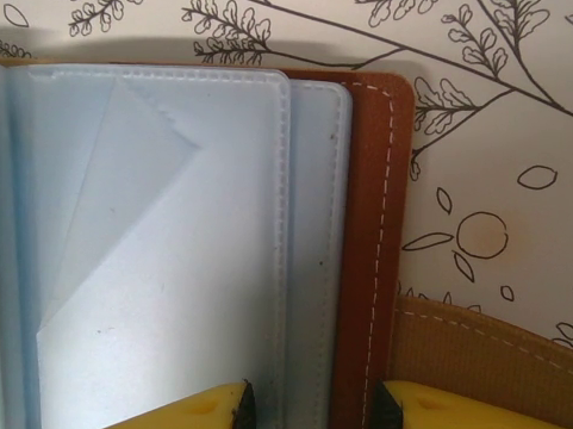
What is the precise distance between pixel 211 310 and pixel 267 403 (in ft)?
0.073

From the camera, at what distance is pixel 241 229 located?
86mm

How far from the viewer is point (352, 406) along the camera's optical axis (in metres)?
0.091

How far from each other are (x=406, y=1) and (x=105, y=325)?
0.087 m

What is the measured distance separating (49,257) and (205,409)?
0.159ft

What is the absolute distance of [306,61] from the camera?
0.288 feet

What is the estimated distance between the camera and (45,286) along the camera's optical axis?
0.102m

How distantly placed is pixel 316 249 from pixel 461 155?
1.23 inches

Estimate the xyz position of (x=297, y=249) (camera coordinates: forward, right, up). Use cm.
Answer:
(8.6, 0.2, -0.6)

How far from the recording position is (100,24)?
0.323 ft

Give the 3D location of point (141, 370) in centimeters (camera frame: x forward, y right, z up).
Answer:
(9.9, -3.1, -3.3)

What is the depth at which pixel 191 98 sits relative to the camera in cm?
8.5

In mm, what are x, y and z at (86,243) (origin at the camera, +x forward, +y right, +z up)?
(97, -41, -6)

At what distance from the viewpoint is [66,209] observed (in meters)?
0.097

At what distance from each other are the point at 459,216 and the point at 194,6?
6.5 centimetres

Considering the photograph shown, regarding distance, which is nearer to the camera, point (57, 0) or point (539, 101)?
point (539, 101)

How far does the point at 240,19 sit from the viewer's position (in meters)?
0.090

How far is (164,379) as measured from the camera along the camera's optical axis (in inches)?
3.85

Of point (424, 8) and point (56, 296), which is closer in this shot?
point (424, 8)

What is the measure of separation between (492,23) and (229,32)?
0.048 metres
